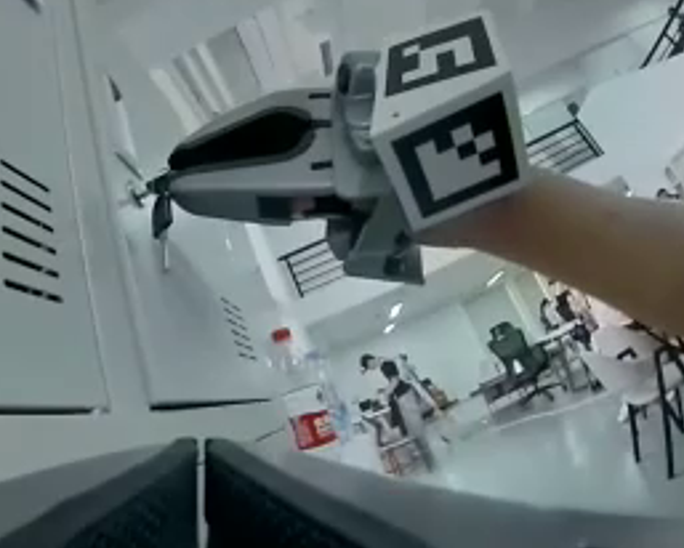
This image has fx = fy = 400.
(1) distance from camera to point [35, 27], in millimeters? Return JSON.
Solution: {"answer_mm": 176}
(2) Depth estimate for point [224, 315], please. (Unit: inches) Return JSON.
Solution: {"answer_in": 13.7}
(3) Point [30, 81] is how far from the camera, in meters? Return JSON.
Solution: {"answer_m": 0.153}
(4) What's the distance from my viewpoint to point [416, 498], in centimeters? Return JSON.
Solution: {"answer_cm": 7.8}
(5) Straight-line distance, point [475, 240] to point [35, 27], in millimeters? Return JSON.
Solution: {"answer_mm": 311}
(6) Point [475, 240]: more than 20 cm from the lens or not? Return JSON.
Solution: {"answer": true}
